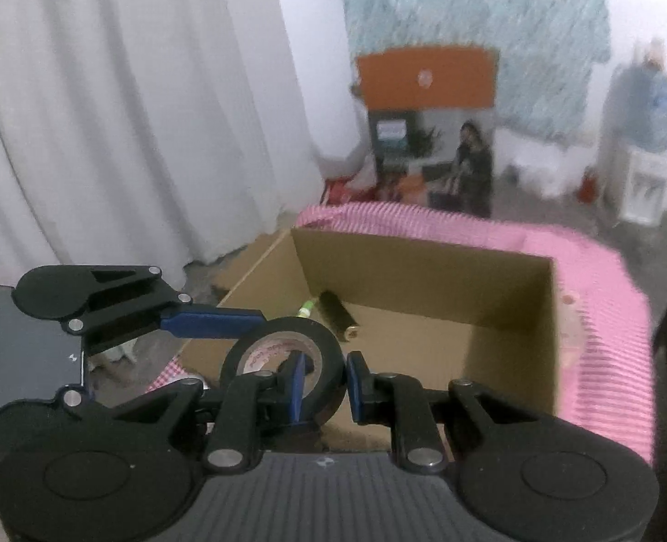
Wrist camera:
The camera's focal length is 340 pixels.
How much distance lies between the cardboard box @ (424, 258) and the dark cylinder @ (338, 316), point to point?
13.0 centimetres.
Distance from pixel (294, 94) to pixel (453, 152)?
68.7 centimetres.
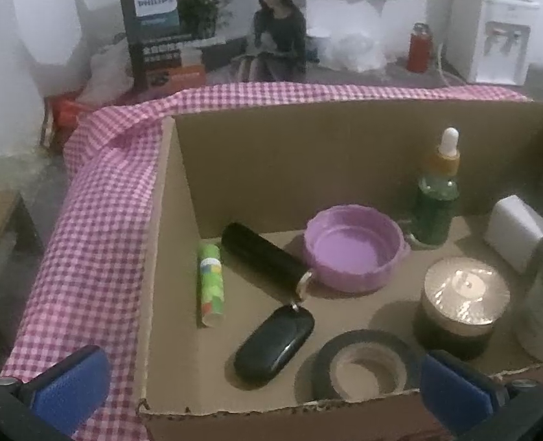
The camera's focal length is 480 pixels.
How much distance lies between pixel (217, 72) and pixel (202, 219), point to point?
87.7 centimetres.
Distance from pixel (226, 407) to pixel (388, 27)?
176.1 centimetres.
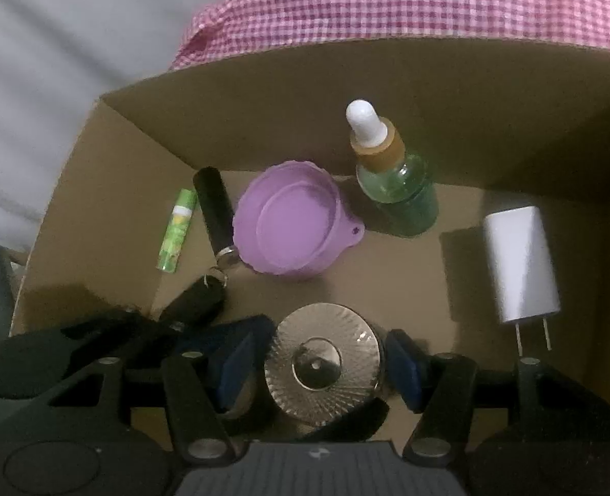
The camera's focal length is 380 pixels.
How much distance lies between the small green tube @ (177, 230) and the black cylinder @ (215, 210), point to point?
4.2 centimetres.
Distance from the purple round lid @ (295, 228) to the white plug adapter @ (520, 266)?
13.3 centimetres.
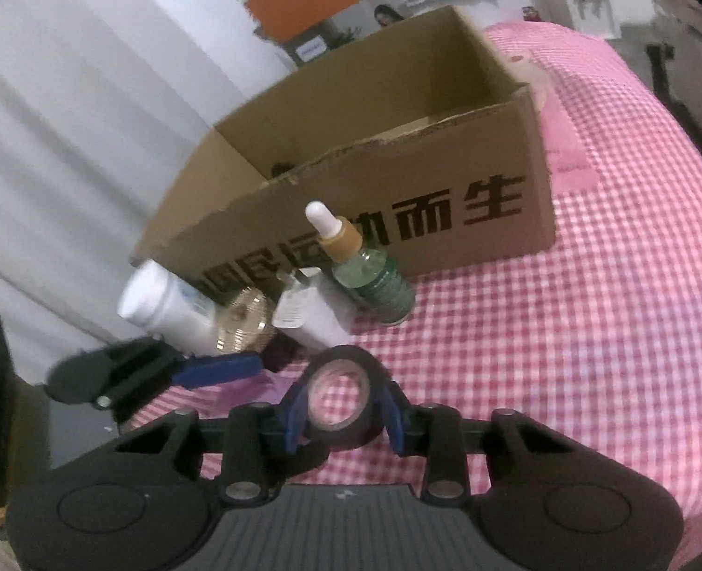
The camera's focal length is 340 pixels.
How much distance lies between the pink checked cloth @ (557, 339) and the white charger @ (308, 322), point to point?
14.1 centimetres.
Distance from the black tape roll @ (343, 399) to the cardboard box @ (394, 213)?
11.5 centimetres.
